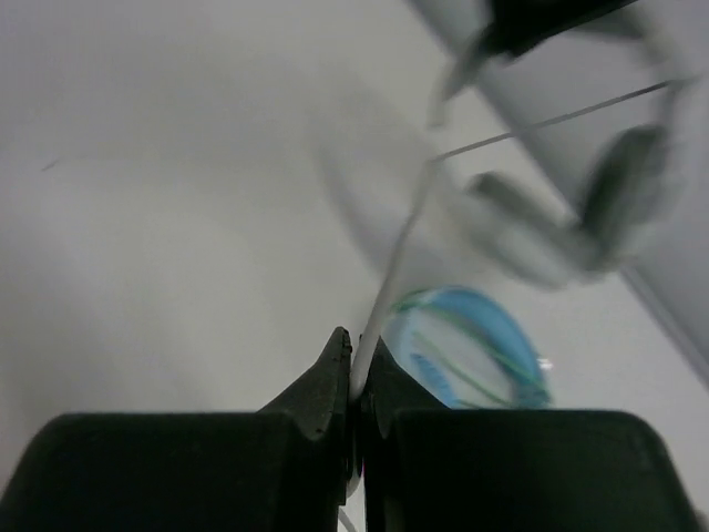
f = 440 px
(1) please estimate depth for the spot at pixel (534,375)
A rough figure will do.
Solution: Roughly 453 mm.
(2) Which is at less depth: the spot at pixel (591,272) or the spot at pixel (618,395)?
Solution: The spot at pixel (591,272) is the nearer one.
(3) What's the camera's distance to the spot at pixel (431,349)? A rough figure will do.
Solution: The camera is 467 mm from the spot at pixel (431,349).
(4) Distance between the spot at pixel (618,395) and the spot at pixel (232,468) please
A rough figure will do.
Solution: Somewhere around 601 mm.
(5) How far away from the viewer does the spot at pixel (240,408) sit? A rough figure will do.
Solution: Close to 386 mm.
